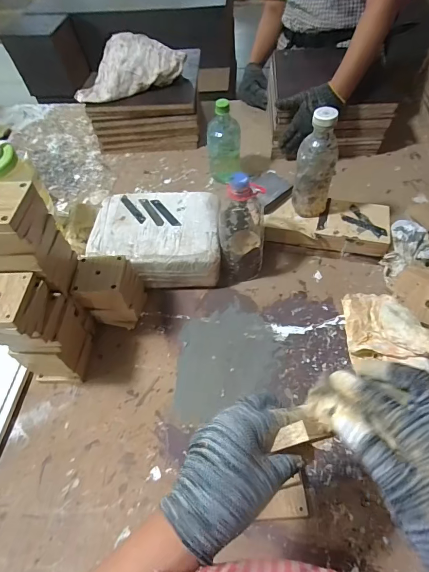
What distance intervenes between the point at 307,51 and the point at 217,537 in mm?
1096

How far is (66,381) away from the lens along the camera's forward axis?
0.63m

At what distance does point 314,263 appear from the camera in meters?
0.76

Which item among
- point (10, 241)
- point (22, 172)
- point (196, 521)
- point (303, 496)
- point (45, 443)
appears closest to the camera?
point (196, 521)

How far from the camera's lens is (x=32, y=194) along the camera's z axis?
0.46 m

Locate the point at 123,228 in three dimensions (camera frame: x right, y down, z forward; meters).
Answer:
(-0.187, -0.117, 0.710)

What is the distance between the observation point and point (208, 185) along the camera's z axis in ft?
3.00

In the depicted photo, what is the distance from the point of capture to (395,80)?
44.73 inches

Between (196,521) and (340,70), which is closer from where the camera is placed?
(196,521)

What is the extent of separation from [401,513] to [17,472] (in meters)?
0.54

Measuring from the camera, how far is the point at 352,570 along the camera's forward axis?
44.2 centimetres

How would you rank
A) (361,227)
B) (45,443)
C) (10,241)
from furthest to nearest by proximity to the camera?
(361,227) → (45,443) → (10,241)

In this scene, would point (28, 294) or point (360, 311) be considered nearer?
point (28, 294)

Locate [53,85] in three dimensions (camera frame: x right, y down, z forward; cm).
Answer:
(-88.8, -110.9, 190.9)

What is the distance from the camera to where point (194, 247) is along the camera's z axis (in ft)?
2.20

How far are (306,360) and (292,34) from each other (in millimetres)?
970

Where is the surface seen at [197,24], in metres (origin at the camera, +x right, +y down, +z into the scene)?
(-0.112, -1.699, 2.246)

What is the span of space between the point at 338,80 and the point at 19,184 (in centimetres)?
70.2

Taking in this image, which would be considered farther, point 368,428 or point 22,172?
point 22,172

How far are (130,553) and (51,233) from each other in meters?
0.42

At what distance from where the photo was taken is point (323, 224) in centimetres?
72.6

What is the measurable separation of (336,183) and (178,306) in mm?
512

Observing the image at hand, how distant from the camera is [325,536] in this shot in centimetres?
46.9
